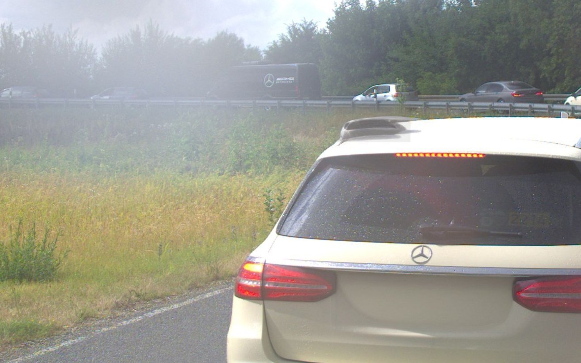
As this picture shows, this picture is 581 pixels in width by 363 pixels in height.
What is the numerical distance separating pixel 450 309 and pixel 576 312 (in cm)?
50

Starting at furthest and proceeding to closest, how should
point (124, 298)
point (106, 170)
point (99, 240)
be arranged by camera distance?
point (106, 170) > point (99, 240) > point (124, 298)

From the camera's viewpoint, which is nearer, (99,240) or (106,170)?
(99,240)

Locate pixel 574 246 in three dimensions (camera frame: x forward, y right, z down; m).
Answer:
(5.54, 1.03, 0.23)

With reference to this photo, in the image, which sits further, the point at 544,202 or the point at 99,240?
the point at 99,240

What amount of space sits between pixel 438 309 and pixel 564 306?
0.47 meters

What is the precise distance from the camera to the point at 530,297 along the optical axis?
5.49m

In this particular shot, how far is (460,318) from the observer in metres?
5.60

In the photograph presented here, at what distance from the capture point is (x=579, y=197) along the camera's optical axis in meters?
5.57

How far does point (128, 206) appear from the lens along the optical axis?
22.6 m

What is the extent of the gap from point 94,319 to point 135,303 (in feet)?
3.14

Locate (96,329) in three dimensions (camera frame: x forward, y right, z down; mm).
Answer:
(10796, -1367, 1034)

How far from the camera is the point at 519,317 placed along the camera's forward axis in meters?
5.52

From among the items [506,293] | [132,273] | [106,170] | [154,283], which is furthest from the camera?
[106,170]

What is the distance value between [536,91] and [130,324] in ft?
200

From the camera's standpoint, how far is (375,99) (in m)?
75.5

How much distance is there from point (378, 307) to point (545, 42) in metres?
73.6

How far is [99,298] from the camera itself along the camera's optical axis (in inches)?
504

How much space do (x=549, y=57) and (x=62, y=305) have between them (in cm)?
6894

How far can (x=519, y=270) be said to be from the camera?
551 centimetres

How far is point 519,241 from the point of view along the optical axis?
18.2 feet

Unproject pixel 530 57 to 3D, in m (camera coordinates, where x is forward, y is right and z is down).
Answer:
(79.57, 12.43, -6.39)

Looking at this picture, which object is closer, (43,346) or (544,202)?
(544,202)
